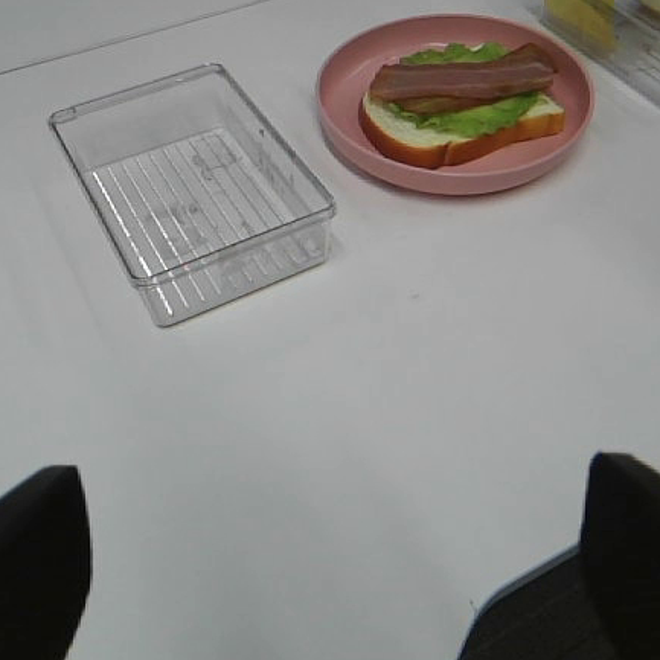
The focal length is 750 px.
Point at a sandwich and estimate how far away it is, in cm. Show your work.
Location: (444, 107)
Endpoints: (362, 126), (552, 80)
Span in pixels = √((552 - 362)² + (126 - 80)²) = 195 px
Actual span ≈ 14.5 cm
Depth = focal length × actual span / span in pixels = 750 × 14.5 / 195 = 55.8 cm
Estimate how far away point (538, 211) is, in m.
0.526
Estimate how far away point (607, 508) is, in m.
0.111
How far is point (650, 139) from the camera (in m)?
0.575
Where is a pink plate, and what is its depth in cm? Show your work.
Location: (345, 76)
Endpoints: (319, 105), (593, 105)
Span in pixels = 593 - 319 = 274 px
Actual span ≈ 20.5 cm
Depth = focal length × actual span / span in pixels = 750 × 20.5 / 274 = 56.1 cm
